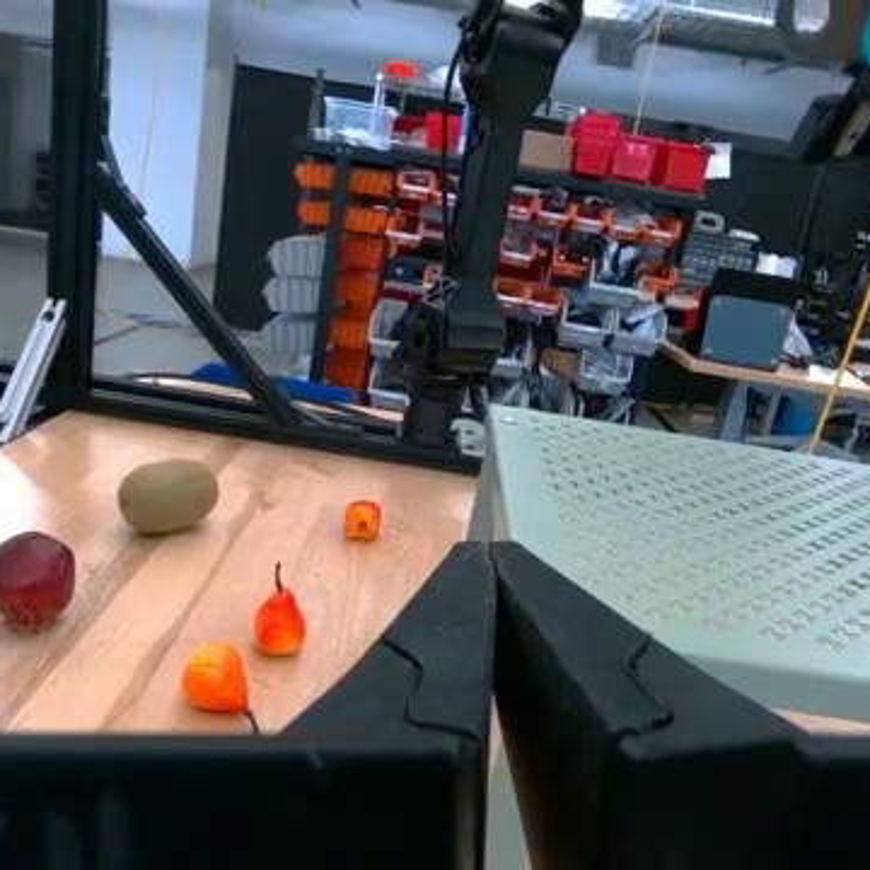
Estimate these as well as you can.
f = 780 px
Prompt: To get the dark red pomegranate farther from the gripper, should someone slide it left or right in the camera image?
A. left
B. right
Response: A

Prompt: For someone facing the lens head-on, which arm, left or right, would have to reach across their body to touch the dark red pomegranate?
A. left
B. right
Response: A

